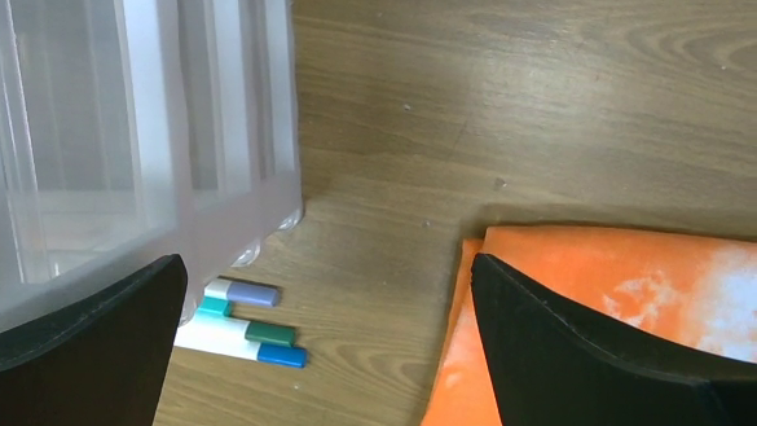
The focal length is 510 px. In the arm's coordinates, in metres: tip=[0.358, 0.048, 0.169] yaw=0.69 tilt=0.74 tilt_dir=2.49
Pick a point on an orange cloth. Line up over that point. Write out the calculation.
Orange cloth: at (683, 288)
Going straight down, the gripper lands at: (388, 192)
Offset right in the picture ≈ 0.146 m
Offset up in the picture ≈ -0.038 m
Picture right, in the arm's axes = (cos(yaw), sin(yaw)) = (cos(0.69), sin(0.69)) = (0.771, 0.637)
Picture up, in the arm's axes = (-sin(yaw), cos(yaw)) = (-0.637, 0.771)
Move = offset right · picture right + offset up · picture up = 0.146 · (0.771, 0.637) + (-0.038) · (-0.637, 0.771) = (0.137, 0.064) m
Goal = tip + move = (0.358, 0.048) + (0.137, 0.064) = (0.495, 0.112) m
Length of the move = √(0.137² + 0.064²) = 0.151 m
Already lined up (within 0.02 m)? 0.151 ≥ 0.02, so no
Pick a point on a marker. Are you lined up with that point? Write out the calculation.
Marker: at (258, 294)
Going straight down, the gripper lands at: (388, 192)
Offset right in the picture ≈ -0.081 m
Offset up in the picture ≈ -0.065 m
Picture right, in the arm's axes = (cos(yaw), sin(yaw)) = (cos(0.69), sin(0.69)) = (0.771, 0.637)
Picture up, in the arm's axes = (-sin(yaw), cos(yaw)) = (-0.637, 0.771)
Move = offset right · picture right + offset up · picture up = -0.081 · (0.771, 0.637) + (-0.065) · (-0.637, 0.771) = (-0.021, -0.102) m
Goal = tip + move = (0.358, 0.048) + (-0.021, -0.102) = (0.337, -0.054) m
Length of the move = √((-0.021)² + (-0.102)²) = 0.104 m
Lined up (within 0.02 m)? 0.104 ≥ 0.02, so no
